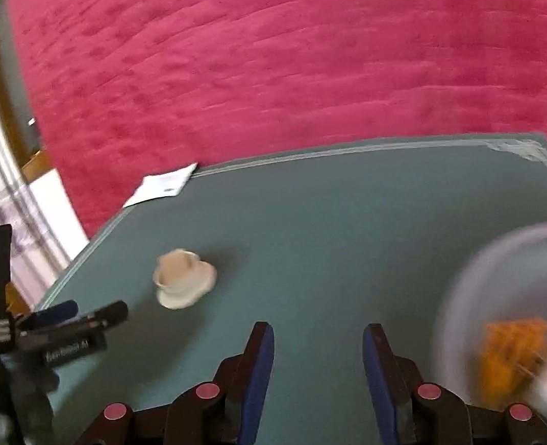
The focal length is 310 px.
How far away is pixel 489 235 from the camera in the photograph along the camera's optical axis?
236 mm

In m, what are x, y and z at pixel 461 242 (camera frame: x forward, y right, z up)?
(0.242, 0.164, -0.015)

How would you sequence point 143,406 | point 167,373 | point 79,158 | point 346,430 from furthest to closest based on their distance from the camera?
point 79,158 → point 167,373 → point 143,406 → point 346,430

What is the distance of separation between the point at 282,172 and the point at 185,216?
15.9 centimetres

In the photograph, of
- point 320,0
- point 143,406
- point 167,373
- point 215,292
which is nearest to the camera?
point 143,406

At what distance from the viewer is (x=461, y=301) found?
157 millimetres

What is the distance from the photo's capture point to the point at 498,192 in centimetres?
28.0

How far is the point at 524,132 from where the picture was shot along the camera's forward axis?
14.73 inches

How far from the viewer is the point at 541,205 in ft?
0.785

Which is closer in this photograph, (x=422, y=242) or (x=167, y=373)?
(x=167, y=373)

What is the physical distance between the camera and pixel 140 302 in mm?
319

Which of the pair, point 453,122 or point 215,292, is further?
point 453,122

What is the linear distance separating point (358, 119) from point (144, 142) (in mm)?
449

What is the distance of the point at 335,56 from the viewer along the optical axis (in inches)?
17.27

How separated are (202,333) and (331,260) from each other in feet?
0.429

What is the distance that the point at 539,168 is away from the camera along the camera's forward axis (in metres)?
0.289

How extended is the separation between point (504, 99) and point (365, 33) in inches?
9.51

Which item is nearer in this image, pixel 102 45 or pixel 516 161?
pixel 516 161

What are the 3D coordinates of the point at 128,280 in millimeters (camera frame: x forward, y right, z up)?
(368, -187, -69)

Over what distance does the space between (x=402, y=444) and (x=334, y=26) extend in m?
0.505

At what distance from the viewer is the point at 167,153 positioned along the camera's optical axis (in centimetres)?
63.3

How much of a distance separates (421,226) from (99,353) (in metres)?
0.350

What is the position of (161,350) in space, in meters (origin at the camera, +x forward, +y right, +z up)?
(0.251, -0.102, -0.110)
